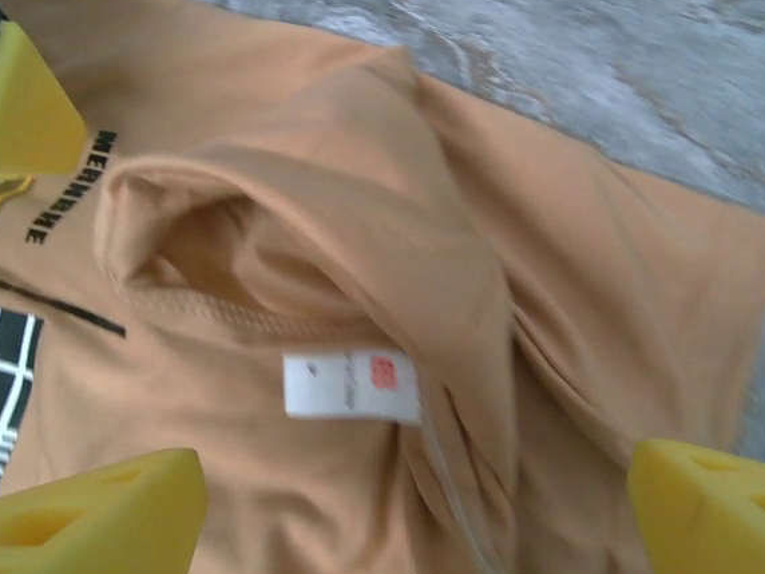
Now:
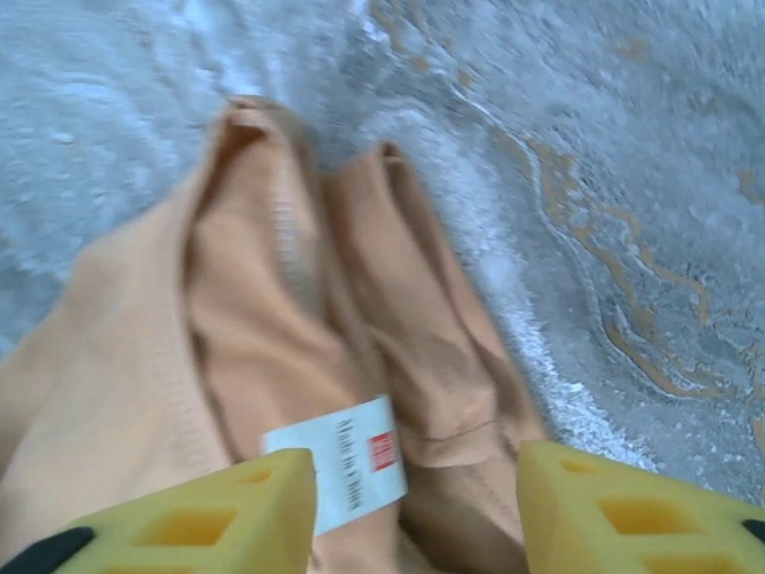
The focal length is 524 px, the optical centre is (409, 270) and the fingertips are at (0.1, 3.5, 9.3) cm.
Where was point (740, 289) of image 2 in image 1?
[624, 145]
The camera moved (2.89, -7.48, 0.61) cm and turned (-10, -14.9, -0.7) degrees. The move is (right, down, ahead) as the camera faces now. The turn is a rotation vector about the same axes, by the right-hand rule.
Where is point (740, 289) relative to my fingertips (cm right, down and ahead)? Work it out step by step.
In image 1: (624, 145)
Lens distortion: small
With the camera's turn undone = (624, 145) rotated by (10, 14.9, 0.7) degrees = (832, 16)
Disparity in y = 16 - 289 = -273 px
Pixels from centre = 16 - 270 = -254 px
Depth = (focal length * move down - pixels from centre * move ahead) / disparity = (524 * (-7.48) - (-254) * 0.61) / (-273) = (-3919.52 - (-154.94)) / (-273) = -3764.58 / (-273) = 13.8 cm
Right of the camera = (x - centre x) * depth / focal length = (740 - 409) * 13.8 / 524 = 8.7 cm
Down from the camera = (y - centre y) * depth / focal length = (289 - 270) * 13.8 / 524 = 0.5 cm
From the fingertips = (right, down, depth) - fingertips = (8.7, 0.5, 13.8) - (0.1, 3.5, 9.3) = (8.6, -3.0, 4.5) cm
Is that point where the fingertips would close? no
